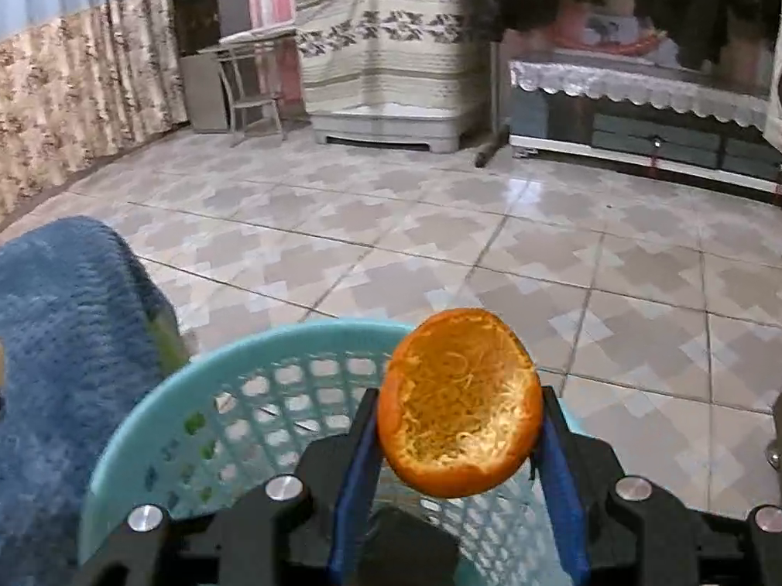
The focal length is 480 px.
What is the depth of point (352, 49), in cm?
179.6
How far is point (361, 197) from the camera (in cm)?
162.9
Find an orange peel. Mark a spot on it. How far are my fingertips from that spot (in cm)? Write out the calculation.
Where the fingertips would meet: at (460, 405), depth ≈ 12.9 cm
Orange peel: at (459, 403), depth ≈ 10.3 cm
Forward = object depth − fingertip depth = 10.3 − 12.9 = -2.6 cm
Right of the fingertips ≈ 0.0 cm
Down from the fingertips ≈ -0.8 cm
Straight-line distance = √(forward² + right² + down²) = √((-2.6)² + 0.0² + (-0.8)²) = 2.7 cm
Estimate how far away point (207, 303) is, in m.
1.132
